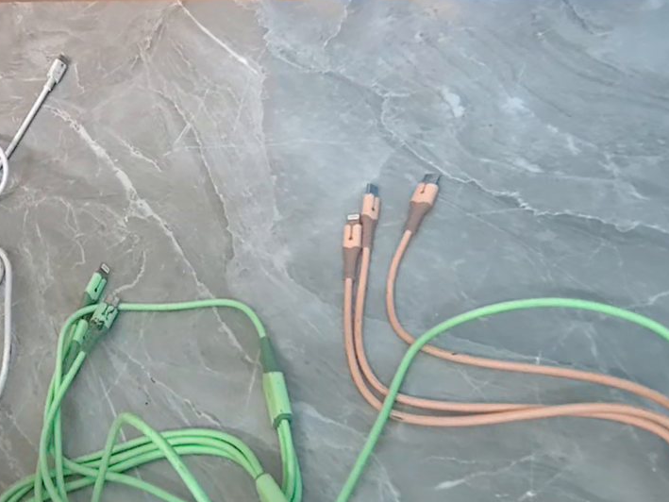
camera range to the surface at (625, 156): 39.3 cm.
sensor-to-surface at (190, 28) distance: 47.8 cm.
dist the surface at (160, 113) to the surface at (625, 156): 26.3 cm.
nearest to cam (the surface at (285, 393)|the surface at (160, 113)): The surface at (285, 393).
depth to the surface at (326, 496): 29.4 cm.
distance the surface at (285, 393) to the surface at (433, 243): 11.2 cm.
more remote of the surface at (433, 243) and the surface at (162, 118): The surface at (162, 118).
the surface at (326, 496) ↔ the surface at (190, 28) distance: 33.5 cm.
